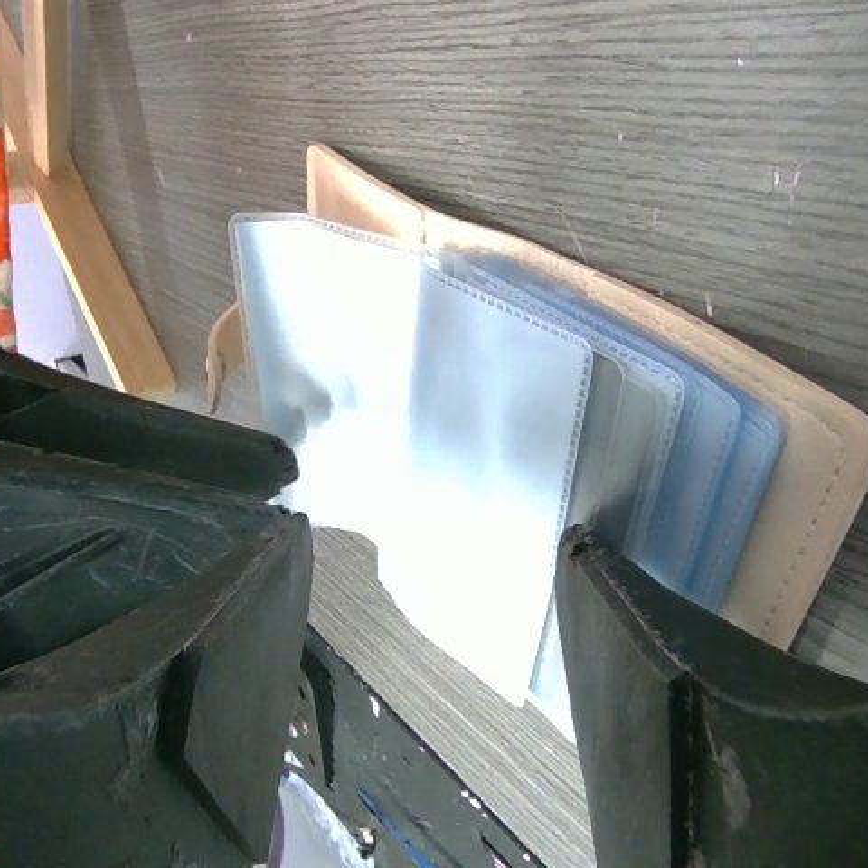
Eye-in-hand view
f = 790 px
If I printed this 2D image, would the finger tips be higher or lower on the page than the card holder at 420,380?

lower

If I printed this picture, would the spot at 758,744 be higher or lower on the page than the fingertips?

lower

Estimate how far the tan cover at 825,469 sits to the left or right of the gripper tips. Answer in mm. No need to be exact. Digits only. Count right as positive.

58

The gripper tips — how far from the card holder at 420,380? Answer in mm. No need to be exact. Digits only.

37

